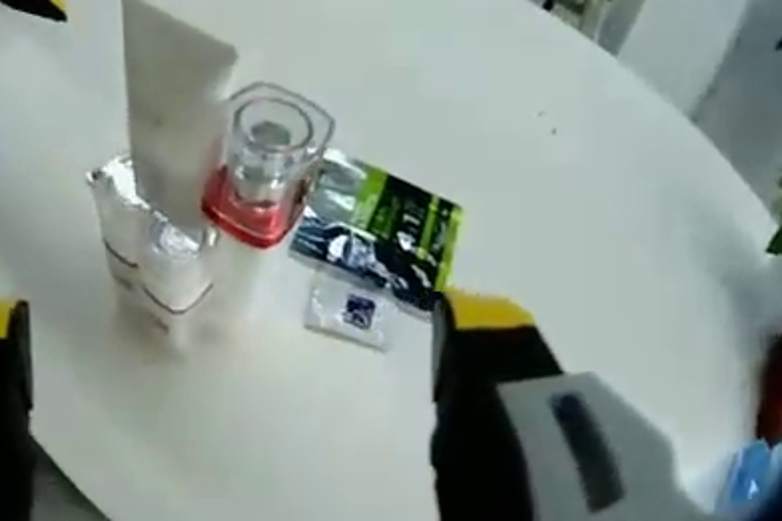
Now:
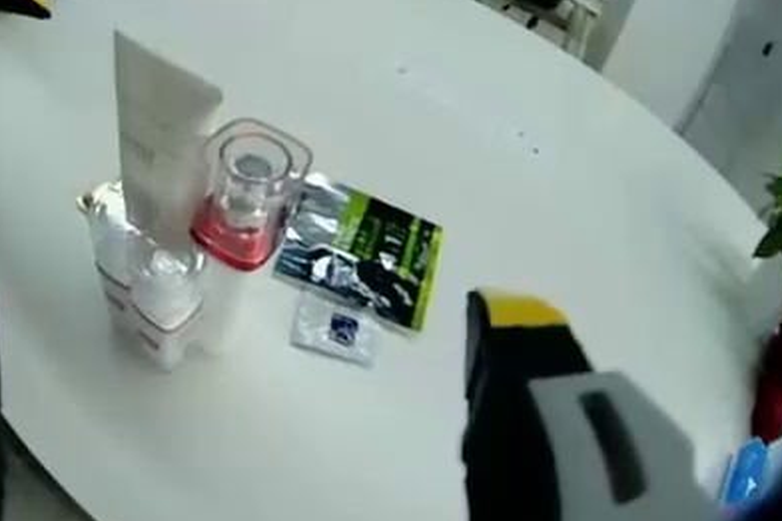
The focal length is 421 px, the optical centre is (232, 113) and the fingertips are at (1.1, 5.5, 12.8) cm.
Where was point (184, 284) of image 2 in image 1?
[195, 262]
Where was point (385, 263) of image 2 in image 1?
[403, 243]
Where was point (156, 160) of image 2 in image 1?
[166, 129]
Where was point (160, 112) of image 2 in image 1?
[171, 77]
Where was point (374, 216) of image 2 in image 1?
[391, 194]
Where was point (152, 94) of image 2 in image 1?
[162, 58]
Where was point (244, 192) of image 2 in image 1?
[261, 161]
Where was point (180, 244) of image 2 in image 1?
[191, 219]
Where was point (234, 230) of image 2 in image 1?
[249, 204]
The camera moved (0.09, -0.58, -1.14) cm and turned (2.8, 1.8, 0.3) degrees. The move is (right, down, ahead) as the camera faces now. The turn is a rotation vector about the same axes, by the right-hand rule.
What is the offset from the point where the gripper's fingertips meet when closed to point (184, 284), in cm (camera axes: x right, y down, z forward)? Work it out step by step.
Match in image 1: (195, 262)
Lens distortion: small
Without the rotation = (195, 262) rotated by (-2.8, -1.8, -0.3) degrees = (182, 286)
Parallax in x = 182 - 184 = -2 px, too small to triangulate
Estimated depth ≈ 16.8 cm
Right of the camera ≈ -2.0 cm
Down from the camera ≈ 7.3 cm
From the fingertips = (right, down, depth) - fingertips = (-2.0, 7.3, 16.8) - (1.1, 5.5, 12.8) = (-3.1, 1.8, 4.0) cm
Between the fingers? no
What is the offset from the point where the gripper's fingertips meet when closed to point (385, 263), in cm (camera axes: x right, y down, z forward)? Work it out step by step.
Match in image 1: (403, 243)
Lens distortion: too large to triangulate
Estimated depth ≈ 30.8 cm
Right of the camera ≈ 12.4 cm
Down from the camera ≈ 12.1 cm
From the fingertips = (right, down, depth) - fingertips = (12.4, 12.1, 30.8) - (1.1, 5.5, 12.8) = (11.3, 6.6, 18.0) cm
Between the fingers? no
